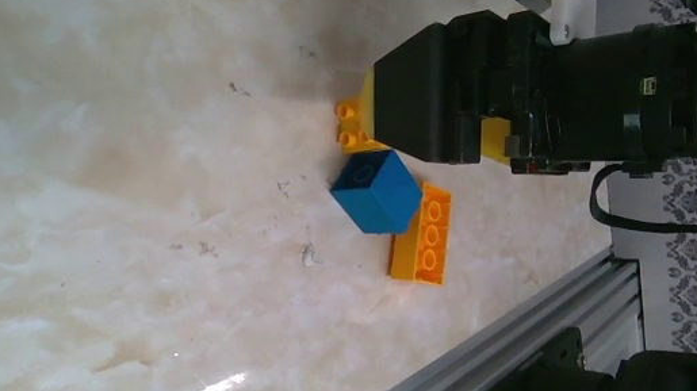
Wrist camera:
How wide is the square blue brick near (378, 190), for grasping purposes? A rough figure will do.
Approx. 54 mm
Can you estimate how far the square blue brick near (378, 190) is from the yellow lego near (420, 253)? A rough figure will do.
Approx. 64 mm
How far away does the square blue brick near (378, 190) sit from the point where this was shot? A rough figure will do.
Approx. 294 mm
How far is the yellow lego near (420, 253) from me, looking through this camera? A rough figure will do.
Approx. 340 mm
